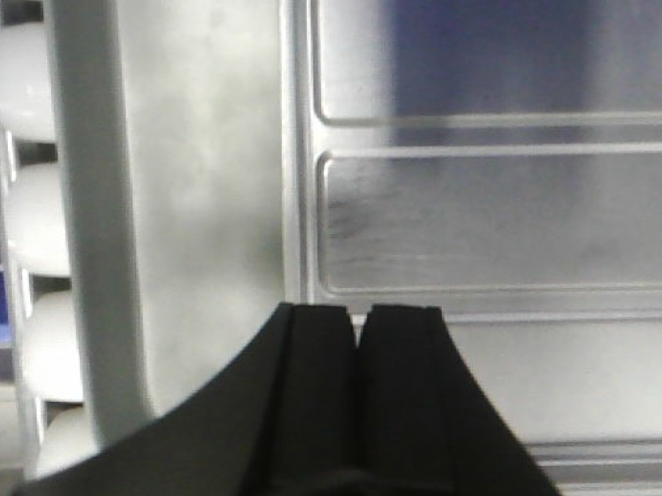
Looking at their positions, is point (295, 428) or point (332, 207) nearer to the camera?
point (295, 428)

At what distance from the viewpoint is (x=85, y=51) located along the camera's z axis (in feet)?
0.509

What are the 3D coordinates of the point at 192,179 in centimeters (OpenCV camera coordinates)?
(-3.7, -1.8, 17.1)

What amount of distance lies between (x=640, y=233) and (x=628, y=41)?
49mm

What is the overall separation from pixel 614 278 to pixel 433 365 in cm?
9.3

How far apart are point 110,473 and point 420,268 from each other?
112 mm

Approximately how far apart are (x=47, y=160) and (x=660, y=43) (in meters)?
0.165

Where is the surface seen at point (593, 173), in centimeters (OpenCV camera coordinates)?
(6.7, -1.9, 16.3)

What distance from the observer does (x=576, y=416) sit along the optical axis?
0.581 ft

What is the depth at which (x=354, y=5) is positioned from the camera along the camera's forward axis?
6.03 inches

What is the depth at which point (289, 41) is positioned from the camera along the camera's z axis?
15.7 cm

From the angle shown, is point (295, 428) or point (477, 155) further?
point (477, 155)

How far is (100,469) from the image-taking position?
0.068m

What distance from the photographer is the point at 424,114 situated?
0.159 meters

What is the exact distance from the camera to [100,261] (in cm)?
16.7

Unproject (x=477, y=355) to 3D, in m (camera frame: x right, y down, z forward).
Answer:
(0.039, 0.029, 0.174)

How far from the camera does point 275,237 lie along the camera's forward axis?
173mm

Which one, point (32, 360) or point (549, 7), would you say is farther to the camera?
point (32, 360)

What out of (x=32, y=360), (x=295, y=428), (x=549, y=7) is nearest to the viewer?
(x=295, y=428)

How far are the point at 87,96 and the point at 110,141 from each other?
13mm

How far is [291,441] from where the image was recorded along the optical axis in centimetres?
7.9

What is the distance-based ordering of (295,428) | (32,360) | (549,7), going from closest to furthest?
(295,428), (549,7), (32,360)

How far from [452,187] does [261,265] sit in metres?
0.055
